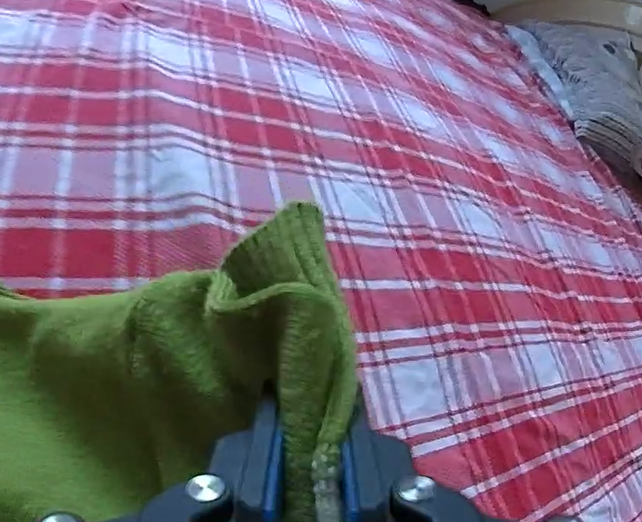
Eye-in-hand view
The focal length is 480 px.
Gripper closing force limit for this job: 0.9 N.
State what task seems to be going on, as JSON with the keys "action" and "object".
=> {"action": "gripping and handling over a bed", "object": "green fabric item"}
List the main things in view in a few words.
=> Green fabric item, checked bedding, gripper jaws, greyish fabric items
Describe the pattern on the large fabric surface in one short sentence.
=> It has a red, white and pink plaid pattern with crossing stripes.
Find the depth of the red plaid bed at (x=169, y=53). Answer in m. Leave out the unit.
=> 0.397
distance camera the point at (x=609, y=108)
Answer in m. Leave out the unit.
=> 0.982
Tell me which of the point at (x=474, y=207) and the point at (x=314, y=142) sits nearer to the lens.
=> point at (x=314, y=142)
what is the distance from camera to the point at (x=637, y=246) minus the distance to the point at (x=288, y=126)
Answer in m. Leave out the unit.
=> 0.387
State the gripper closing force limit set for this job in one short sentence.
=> The gripper closing force limit is 0.9 N.
